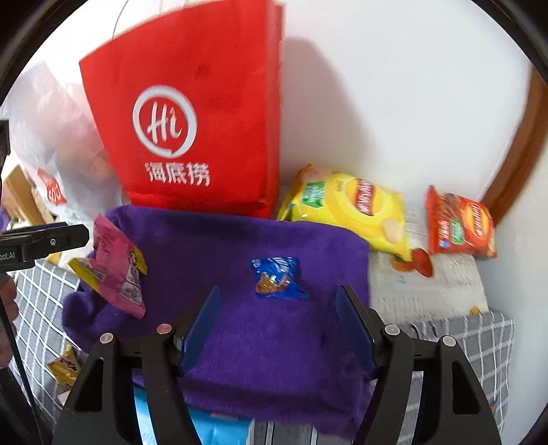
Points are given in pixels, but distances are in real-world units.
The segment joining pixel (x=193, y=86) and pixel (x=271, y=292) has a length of 21 cm.
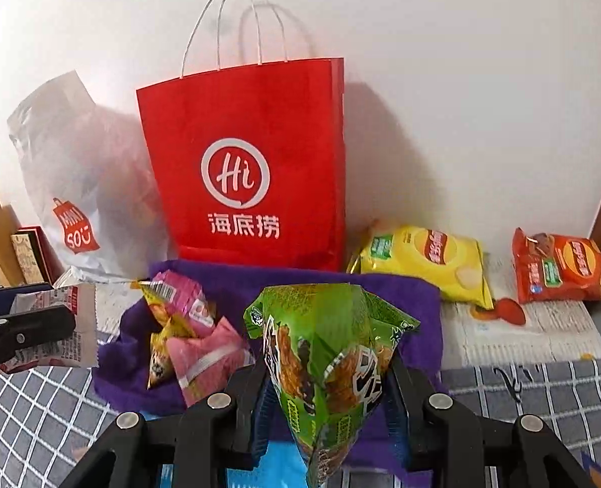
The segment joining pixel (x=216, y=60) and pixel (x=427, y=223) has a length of 38 cm.
